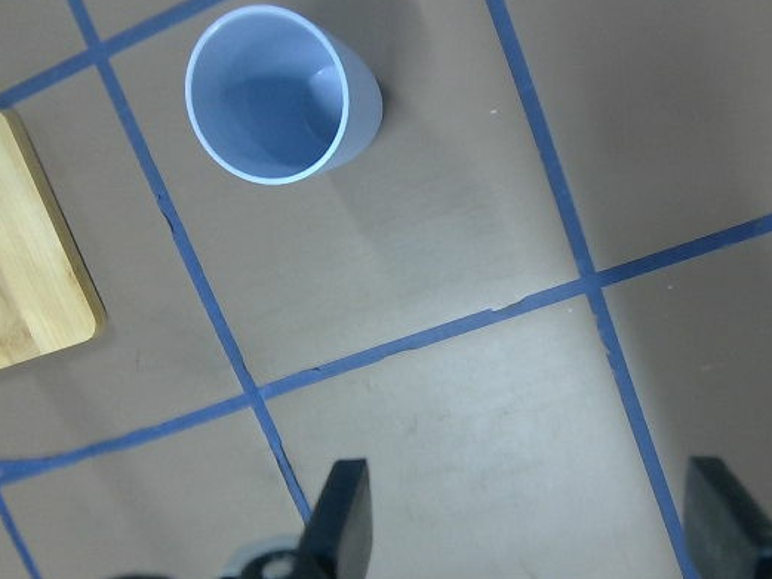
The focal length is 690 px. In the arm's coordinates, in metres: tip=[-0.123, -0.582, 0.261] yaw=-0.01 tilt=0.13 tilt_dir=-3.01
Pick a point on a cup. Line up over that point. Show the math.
Cup: at (283, 101)
Spot straight below the gripper: (565, 273)
Offset right in the image ~ -0.159 m
Offset up in the image ~ 0.104 m
Image right, in the arm's axes = (cos(yaw), sin(yaw)) = (cos(-0.01), sin(-0.01)) = (1.000, -0.010)
Image up, in the arm's axes = (-sin(yaw), cos(yaw)) = (0.010, 1.000)
Move = offset right * image right + offset up * image up = -0.159 * (1.000, -0.010) + 0.104 * (0.010, 1.000) = (-0.158, 0.106) m
Target = tip + move = (-0.123, -0.582) + (-0.158, 0.106) = (-0.281, -0.476) m
Distance to move = sqrt((-0.158)**2 + 0.106**2) = 0.190 m
Lined up before the move (within 0.02 m)? 0.190 >= 0.02, so no
